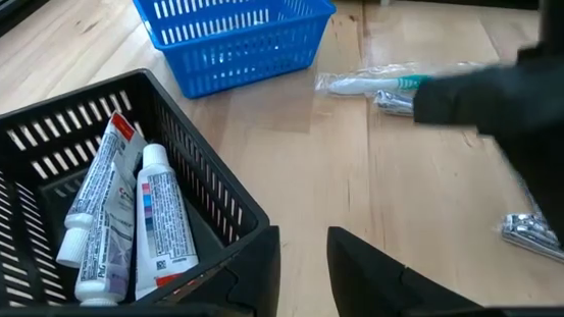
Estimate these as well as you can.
range to the black basket at 7,173 from gripper tips: 19.3 centimeters
EE-frame delta to the wrapped toothbrush at 379,83: Right by 8.2 centimeters / up by 4.2 centimeters / forward by 21.0 centimeters
the blue basket at 237,46 side relative to gripper (left/right): Left
